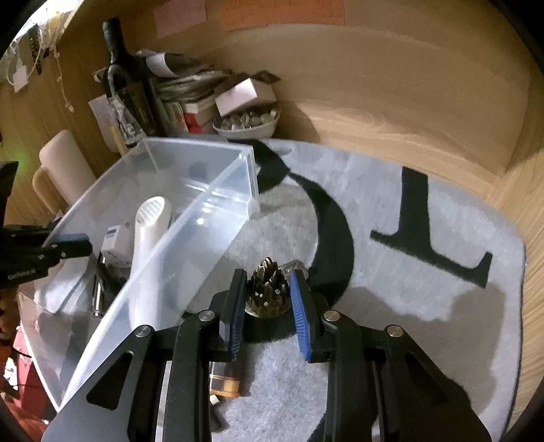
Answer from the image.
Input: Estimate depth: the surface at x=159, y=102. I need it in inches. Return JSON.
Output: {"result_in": 10.5}
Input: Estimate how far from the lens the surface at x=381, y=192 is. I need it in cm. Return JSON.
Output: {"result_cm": 22.5}
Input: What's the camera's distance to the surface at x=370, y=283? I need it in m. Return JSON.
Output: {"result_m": 0.161}
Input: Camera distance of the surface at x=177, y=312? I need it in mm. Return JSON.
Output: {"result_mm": 152}
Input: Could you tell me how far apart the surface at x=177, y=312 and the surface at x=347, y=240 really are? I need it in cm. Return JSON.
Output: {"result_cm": 16.7}
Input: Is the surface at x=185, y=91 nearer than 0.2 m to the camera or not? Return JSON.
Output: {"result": false}
